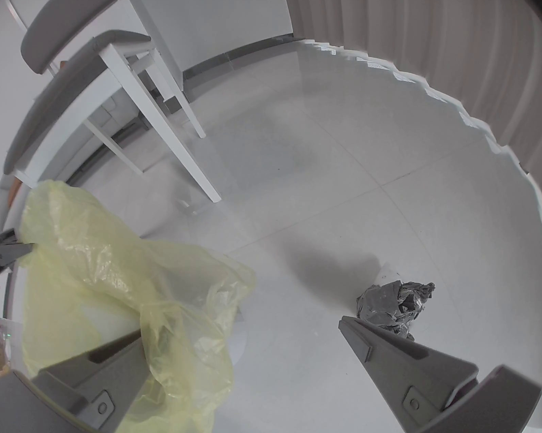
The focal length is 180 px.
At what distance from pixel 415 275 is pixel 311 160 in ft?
1.241

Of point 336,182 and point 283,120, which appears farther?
point 283,120

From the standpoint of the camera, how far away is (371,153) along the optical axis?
0.458 meters

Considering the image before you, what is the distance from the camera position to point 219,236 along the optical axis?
42.3cm

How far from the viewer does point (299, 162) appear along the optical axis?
48.9cm

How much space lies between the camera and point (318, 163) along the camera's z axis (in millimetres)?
473

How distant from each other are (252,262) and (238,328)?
14.4cm

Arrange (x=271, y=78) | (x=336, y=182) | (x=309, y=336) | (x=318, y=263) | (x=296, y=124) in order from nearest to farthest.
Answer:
(x=309, y=336)
(x=318, y=263)
(x=336, y=182)
(x=296, y=124)
(x=271, y=78)

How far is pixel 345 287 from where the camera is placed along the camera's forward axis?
1.026ft

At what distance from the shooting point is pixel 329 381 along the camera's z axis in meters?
0.233

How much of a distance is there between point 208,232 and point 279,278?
0.710 ft

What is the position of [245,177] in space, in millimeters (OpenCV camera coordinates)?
(-72, -114, 503)

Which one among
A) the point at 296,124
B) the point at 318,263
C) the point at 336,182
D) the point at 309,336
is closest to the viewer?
the point at 309,336

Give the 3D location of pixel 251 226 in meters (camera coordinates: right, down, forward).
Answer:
(-0.046, 0.022, 0.419)

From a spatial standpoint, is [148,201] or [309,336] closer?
[309,336]

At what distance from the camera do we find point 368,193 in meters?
0.398

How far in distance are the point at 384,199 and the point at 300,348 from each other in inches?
14.54

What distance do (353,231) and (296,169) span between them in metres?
0.221

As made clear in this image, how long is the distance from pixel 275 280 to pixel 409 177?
0.429 metres

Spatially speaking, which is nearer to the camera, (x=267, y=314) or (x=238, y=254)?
(x=267, y=314)

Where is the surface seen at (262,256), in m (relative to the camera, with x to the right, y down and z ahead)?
(-0.018, 0.086, 0.377)

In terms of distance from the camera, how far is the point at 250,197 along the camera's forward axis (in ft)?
1.518

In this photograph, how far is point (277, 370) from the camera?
25.9 centimetres
